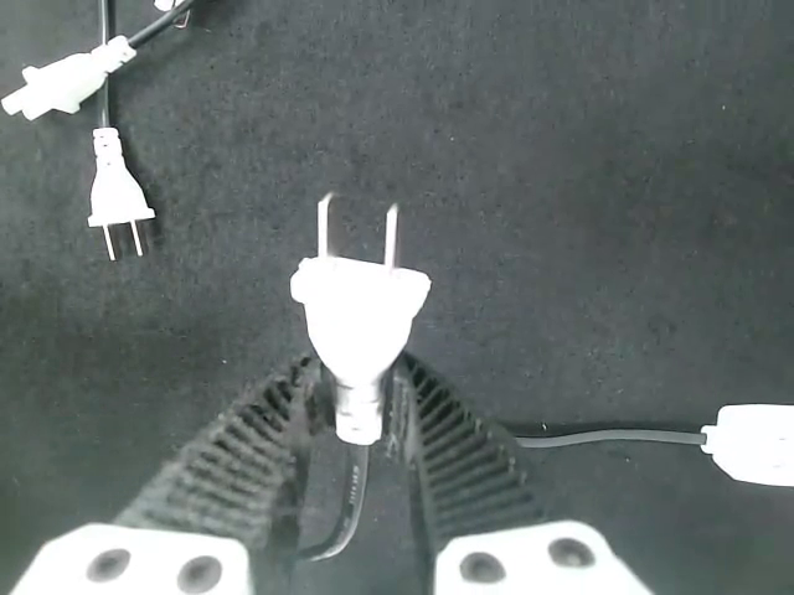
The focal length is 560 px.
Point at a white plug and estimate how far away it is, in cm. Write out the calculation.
Location: (58, 86)
Edge pixels: (62, 59), (79, 107)
Size in pixels = √((79 − 62)² + (107 − 59)²) = 51 px
Physical size ≈ 2.0 cm
Depth = focal length × physical size / size in pixels = 560 × 2.0 / 51 = 22.0 cm
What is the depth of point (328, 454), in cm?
25.2
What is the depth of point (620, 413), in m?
0.243
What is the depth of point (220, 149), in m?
0.230
